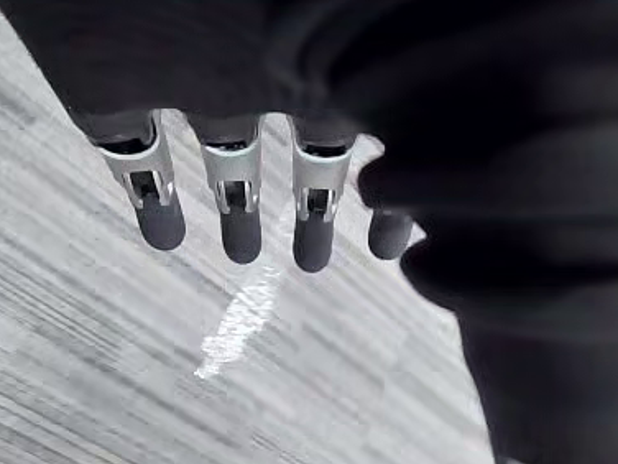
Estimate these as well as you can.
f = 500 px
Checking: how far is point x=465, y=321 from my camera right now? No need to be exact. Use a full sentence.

The image puts point x=465, y=321 at a depth of 7 cm.

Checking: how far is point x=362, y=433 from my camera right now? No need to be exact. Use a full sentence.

The image puts point x=362, y=433 at a depth of 70 cm.

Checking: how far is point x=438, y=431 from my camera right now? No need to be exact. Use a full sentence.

The image puts point x=438, y=431 at a depth of 78 cm.

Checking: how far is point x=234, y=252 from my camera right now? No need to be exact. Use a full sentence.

The image puts point x=234, y=252 at a depth of 20 cm.

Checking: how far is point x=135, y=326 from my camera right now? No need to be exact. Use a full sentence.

The image puts point x=135, y=326 at a depth of 57 cm.

